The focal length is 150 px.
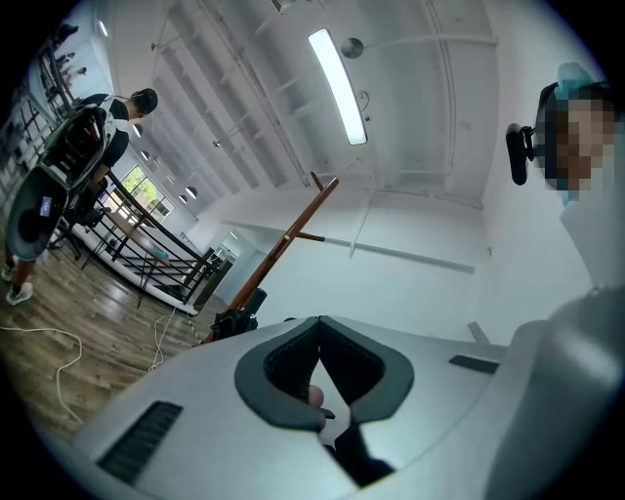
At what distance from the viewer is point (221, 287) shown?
437.7 centimetres

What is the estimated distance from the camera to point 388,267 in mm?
1392

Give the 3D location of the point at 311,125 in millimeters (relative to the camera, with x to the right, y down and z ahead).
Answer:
(-53, -1964, 1954)

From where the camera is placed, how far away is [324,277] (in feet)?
5.248

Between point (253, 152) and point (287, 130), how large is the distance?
130.6cm

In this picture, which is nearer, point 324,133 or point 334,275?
point 334,275

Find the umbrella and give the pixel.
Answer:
(232,323)

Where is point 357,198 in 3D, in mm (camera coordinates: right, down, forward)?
(656, -747, 2110)

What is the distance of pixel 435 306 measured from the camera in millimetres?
1022

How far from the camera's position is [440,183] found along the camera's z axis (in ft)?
5.126

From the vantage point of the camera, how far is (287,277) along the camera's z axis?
5.864 feet

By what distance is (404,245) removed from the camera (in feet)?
4.639

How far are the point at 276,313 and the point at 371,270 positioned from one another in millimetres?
1133

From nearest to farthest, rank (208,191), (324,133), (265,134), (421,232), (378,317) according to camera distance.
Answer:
(378,317), (421,232), (324,133), (265,134), (208,191)

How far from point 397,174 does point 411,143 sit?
19.68 inches

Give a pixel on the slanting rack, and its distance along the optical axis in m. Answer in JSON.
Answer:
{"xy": [285, 243], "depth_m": 0.378}

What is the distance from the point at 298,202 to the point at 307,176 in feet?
1.995

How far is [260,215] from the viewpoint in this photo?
9.946 ft

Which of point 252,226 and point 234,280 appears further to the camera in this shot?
point 234,280
